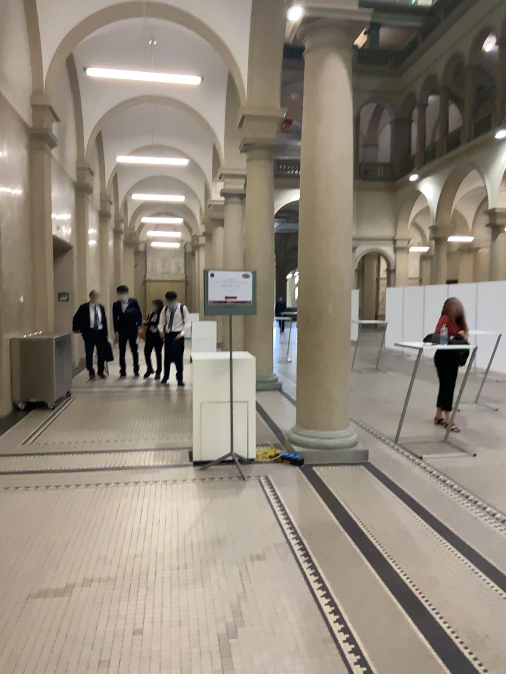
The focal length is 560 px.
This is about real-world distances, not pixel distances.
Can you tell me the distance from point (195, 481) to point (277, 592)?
6.49ft

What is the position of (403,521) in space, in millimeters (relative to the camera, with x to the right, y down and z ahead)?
(1057, 1341, 3918)

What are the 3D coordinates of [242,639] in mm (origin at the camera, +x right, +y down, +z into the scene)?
(-42, 1378, 2488)

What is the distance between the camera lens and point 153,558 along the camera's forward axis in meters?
3.34

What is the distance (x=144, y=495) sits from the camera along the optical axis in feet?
14.5

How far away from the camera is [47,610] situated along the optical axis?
9.07 feet

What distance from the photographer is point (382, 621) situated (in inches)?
106

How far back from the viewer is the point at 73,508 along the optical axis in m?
4.09

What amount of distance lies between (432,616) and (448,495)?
187 cm

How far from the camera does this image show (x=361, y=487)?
4629 mm

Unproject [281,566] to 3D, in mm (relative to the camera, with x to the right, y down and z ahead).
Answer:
(174, 1373, 3252)

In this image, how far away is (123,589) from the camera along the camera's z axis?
9.77ft

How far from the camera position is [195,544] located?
11.5ft

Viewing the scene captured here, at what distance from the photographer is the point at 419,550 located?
3436 mm
